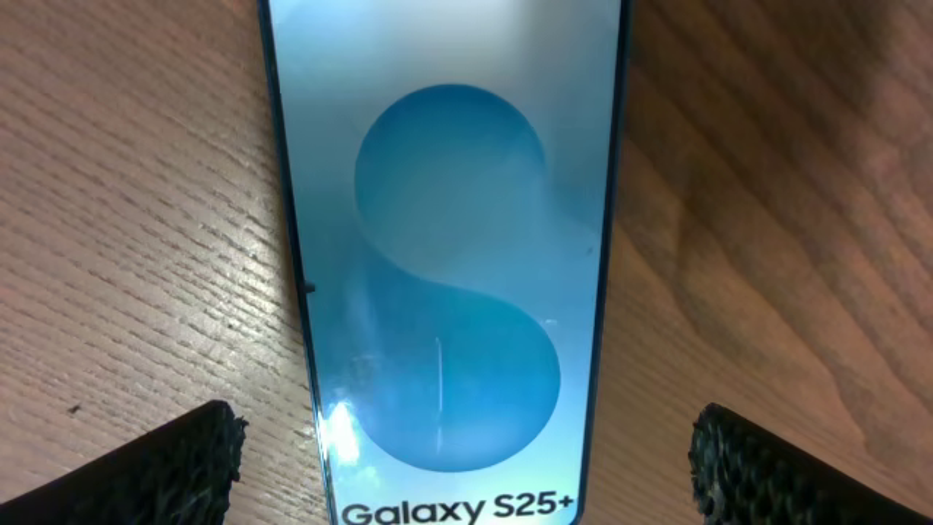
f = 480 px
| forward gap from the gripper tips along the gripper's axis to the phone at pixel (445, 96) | 0.04 metres |
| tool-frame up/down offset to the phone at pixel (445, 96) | 0.06 metres up |
